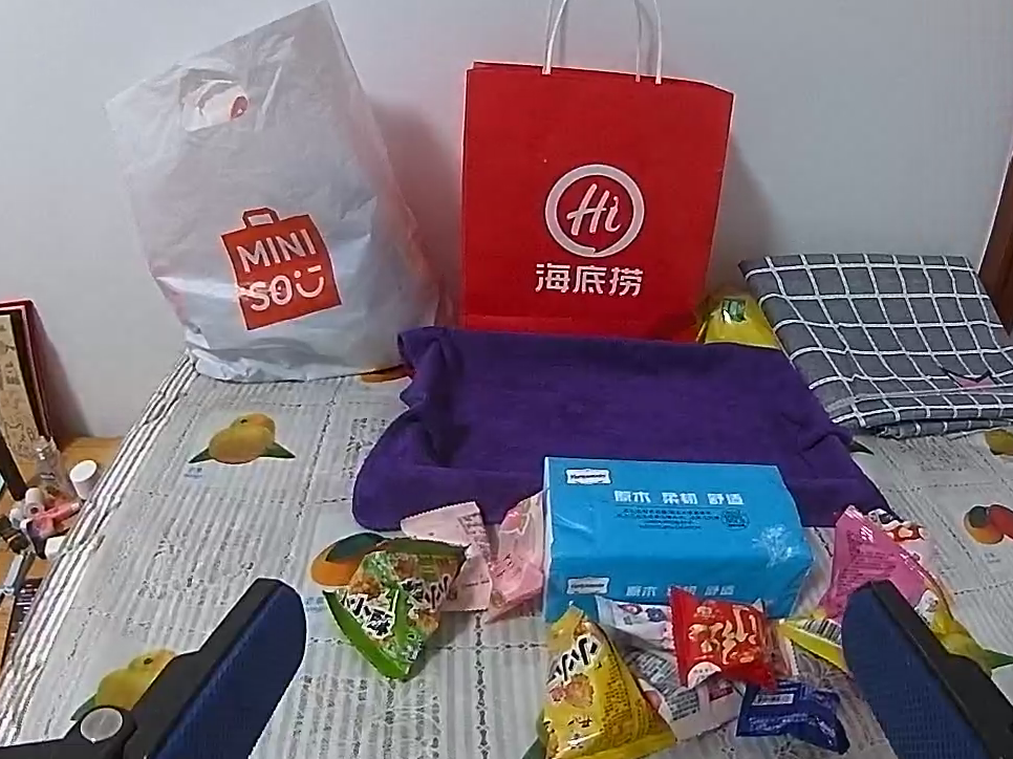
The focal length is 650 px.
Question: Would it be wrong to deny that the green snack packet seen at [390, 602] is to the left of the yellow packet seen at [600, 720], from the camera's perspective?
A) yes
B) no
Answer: A) yes

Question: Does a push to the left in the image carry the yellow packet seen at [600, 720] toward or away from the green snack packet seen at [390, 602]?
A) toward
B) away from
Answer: A) toward

